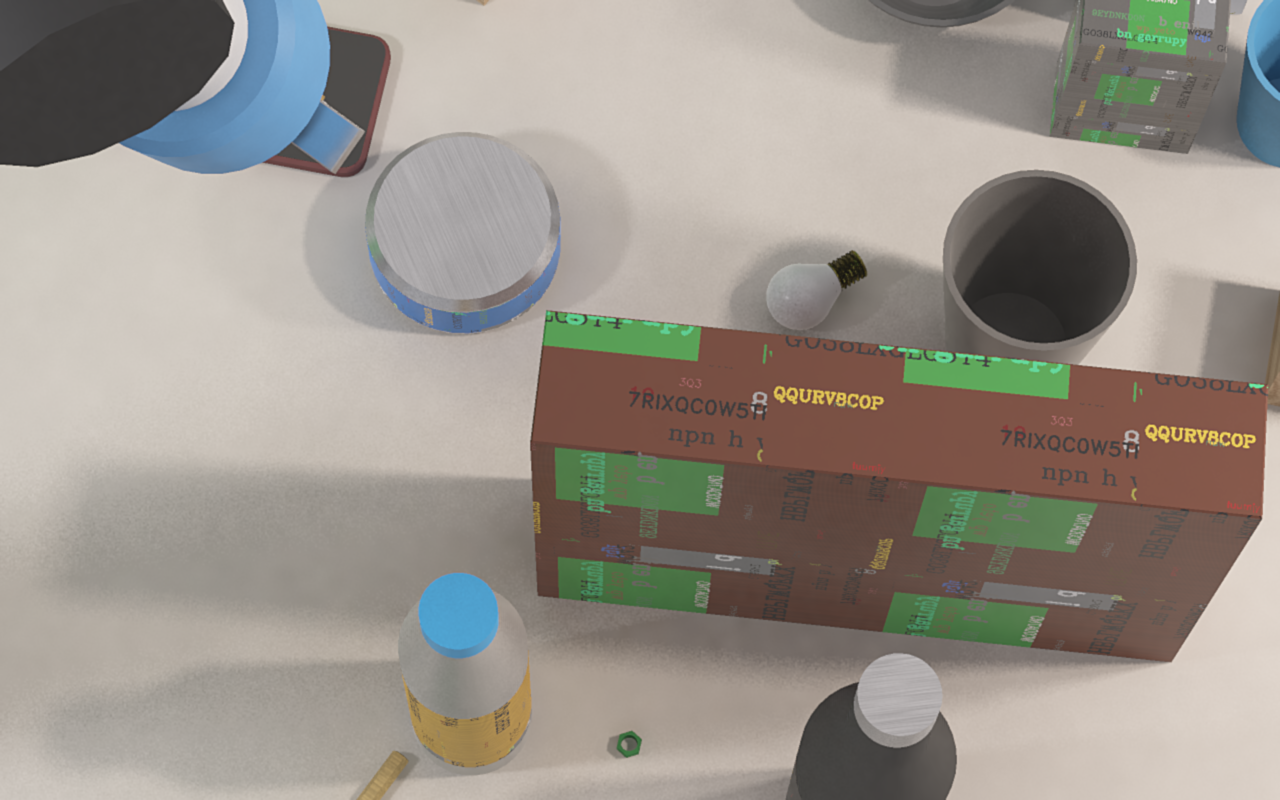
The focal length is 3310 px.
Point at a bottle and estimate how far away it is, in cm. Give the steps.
Pixel: (878, 738)
Edges: (805, 726), (948, 726)
Size in the image = 948 - 805 = 143 px
Physical size ≈ 5.4 cm
Distance from the camera = focal length × physical size / size in the image = 3310 × 5.4 / 143 = 125.0 cm
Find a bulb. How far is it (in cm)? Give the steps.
Pixel: (811, 290)
Edges: (776, 320), (841, 255)
Size in the image = √((841 - 776)² + (320 - 255)²) = 92 px
Physical size ≈ 4.2 cm
Distance from the camera = focal length × physical size / size in the image = 3310 × 4.2 / 92 = 151.1 cm
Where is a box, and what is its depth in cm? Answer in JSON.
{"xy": [1139, 71], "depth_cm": 142.1}
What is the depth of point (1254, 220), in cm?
148.2
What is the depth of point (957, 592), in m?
1.349
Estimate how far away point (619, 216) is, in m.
1.478
